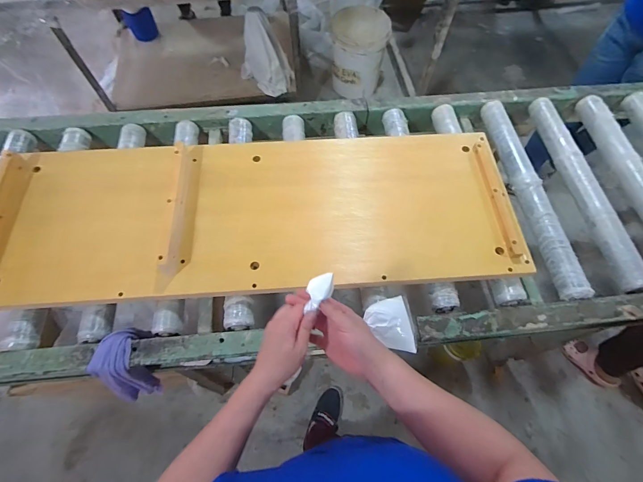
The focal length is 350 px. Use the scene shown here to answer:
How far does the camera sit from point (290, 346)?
454 millimetres

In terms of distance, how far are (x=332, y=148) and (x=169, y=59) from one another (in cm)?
167.7

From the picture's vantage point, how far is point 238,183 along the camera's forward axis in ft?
2.834

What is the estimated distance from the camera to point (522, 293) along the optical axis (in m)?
0.742

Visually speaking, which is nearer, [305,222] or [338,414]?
[305,222]

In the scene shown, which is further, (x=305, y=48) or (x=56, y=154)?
(x=305, y=48)

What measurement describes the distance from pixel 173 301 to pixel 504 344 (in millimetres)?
1097

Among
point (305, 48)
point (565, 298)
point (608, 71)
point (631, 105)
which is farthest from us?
point (305, 48)

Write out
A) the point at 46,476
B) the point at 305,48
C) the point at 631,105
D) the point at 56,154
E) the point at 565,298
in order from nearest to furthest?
the point at 565,298, the point at 56,154, the point at 631,105, the point at 46,476, the point at 305,48

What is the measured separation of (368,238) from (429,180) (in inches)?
8.73

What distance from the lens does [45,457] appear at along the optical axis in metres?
1.183

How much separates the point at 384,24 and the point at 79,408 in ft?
7.189

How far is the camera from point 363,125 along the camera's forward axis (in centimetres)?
103.8

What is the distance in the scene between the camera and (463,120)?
3.415 feet

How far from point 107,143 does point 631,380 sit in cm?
203.0

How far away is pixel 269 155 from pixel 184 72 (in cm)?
164.9

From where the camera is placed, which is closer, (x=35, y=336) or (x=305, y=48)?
(x=35, y=336)

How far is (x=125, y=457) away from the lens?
118.8 centimetres

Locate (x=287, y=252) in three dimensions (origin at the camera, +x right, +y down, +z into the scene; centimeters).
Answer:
(-7.9, 2.7, 80.7)

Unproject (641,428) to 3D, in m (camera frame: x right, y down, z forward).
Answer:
(1.206, 0.705, 1.299)

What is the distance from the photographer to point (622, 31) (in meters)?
1.208

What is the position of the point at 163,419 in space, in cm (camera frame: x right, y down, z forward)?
(-57.2, 64.6, 124.9)

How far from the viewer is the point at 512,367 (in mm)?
1417
